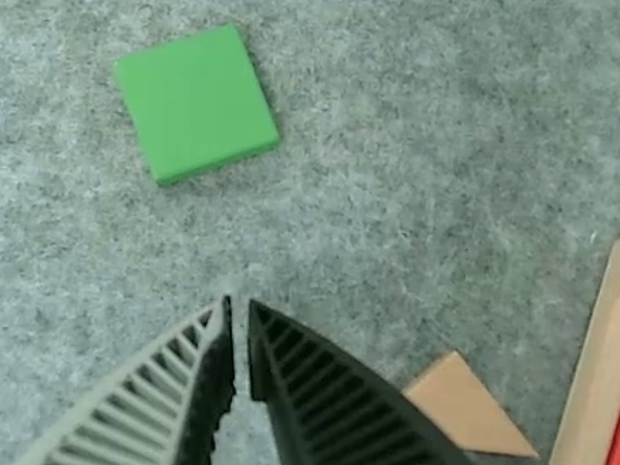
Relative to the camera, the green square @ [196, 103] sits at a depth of 172 mm.
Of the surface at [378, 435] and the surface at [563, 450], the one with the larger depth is the surface at [563, 450].
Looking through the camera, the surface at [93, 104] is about 178 mm away.
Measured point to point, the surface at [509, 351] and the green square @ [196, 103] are 107 mm apart.
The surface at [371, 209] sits 179 mm from the camera.
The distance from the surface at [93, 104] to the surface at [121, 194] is 27 mm.
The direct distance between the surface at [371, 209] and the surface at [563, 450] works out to 78 mm.
